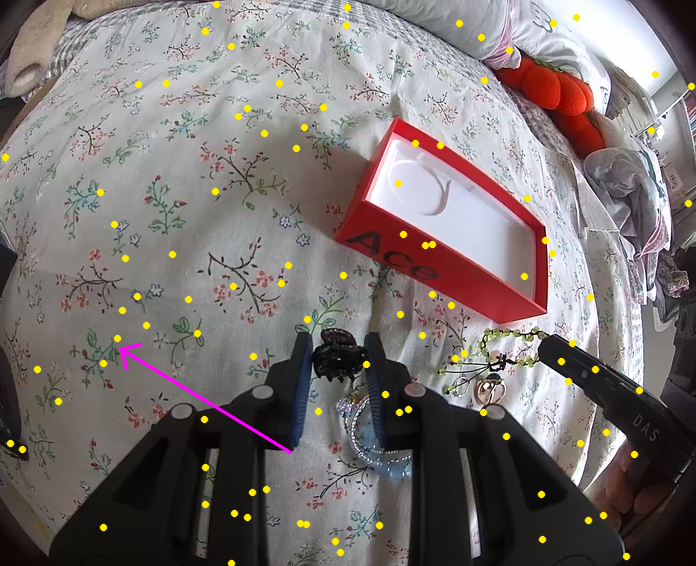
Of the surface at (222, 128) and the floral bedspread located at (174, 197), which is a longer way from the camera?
the surface at (222, 128)
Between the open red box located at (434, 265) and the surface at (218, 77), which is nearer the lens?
the open red box located at (434, 265)
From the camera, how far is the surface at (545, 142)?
41.9 cm
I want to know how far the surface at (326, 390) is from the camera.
16.2 cm
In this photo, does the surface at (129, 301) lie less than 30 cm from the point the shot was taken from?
yes
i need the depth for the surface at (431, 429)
6.0 cm
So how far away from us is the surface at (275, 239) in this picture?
17.7 cm
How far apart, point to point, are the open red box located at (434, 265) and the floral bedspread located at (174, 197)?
19.2 cm
